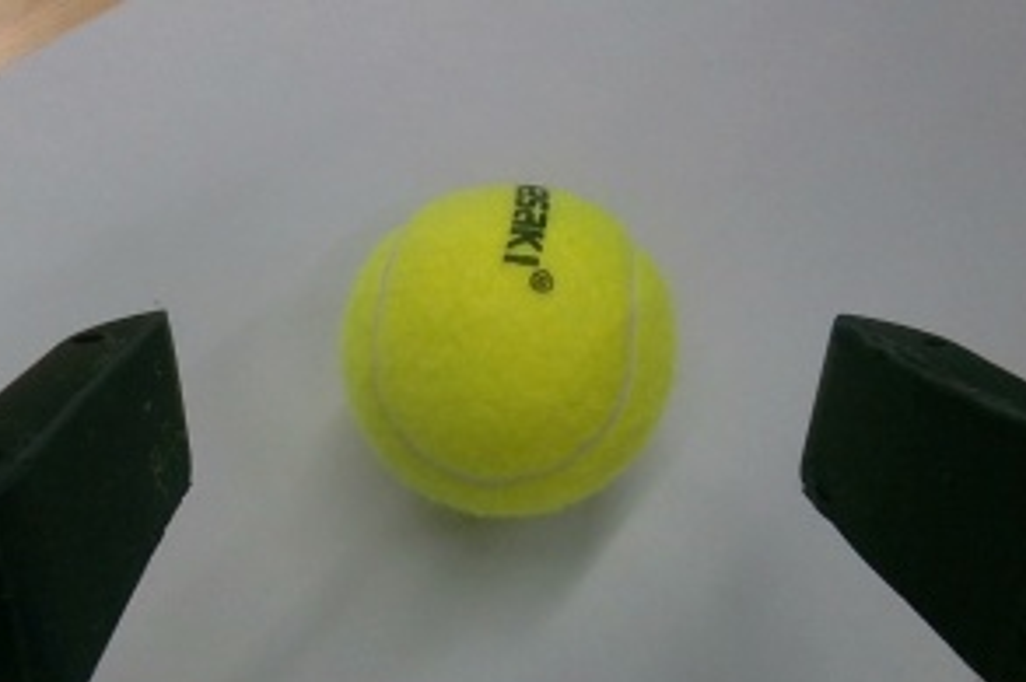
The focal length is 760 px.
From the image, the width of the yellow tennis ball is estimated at 6.2 centimetres.
